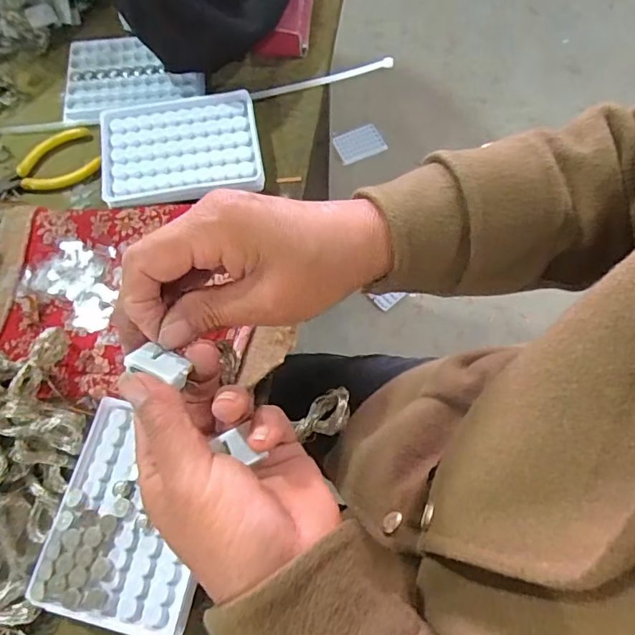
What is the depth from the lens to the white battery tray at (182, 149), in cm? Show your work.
Opposite edges: (101, 160), (259, 139)
Actual size parallel to the image plane: about 13.6 cm
Size in the image = sqrt((259 - 101)^2 + (160 - 139)^2) = 159 px
Focal length: about 510 px
Distance from the camera = focal length * actual size / size in the image = 510 * 13.6 / 159 = 43.6 cm
